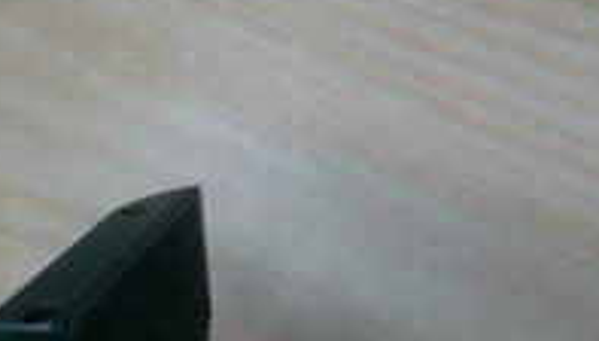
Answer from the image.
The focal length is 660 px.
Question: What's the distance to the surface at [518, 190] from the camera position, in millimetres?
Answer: ~123 mm

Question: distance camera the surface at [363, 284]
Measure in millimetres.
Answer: ~118 mm

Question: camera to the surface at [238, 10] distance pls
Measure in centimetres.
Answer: ~16.5 cm

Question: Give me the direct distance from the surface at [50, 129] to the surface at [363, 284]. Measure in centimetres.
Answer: ~7.8 cm

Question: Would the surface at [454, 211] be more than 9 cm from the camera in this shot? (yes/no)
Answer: yes

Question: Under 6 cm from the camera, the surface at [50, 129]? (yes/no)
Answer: no

